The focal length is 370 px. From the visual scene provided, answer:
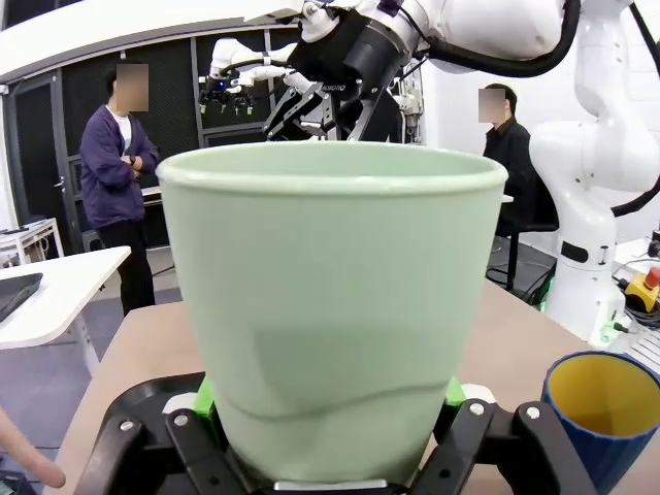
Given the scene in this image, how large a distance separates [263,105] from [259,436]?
4.456m

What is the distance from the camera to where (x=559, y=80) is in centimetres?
233.9

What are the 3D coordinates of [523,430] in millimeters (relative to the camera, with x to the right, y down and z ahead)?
(54, 49, 86)

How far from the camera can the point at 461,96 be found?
3.624m

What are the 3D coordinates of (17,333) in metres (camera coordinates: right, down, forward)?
(-0.562, 0.143, 0.490)

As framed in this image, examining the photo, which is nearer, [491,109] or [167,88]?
[491,109]

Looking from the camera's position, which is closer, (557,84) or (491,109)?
(491,109)

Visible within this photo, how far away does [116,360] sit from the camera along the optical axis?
42.8 centimetres

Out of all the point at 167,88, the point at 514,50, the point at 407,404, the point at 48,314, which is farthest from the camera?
the point at 167,88

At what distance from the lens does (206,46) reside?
12.352 feet

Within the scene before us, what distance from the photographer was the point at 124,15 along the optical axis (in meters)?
3.176

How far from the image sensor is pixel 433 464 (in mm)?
76

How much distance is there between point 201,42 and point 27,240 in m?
2.908

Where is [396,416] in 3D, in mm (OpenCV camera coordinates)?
(15, 37, 79)

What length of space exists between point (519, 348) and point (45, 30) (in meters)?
5.160

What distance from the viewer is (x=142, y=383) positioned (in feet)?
1.165

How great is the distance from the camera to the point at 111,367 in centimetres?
41.2

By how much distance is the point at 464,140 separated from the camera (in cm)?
376.4

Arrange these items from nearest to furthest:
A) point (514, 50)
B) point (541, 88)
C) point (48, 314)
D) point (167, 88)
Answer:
point (514, 50) < point (48, 314) < point (541, 88) < point (167, 88)

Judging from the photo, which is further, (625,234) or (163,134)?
(163,134)

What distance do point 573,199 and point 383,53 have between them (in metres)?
0.441

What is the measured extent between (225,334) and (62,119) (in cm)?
489.6

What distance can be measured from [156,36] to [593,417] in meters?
4.659
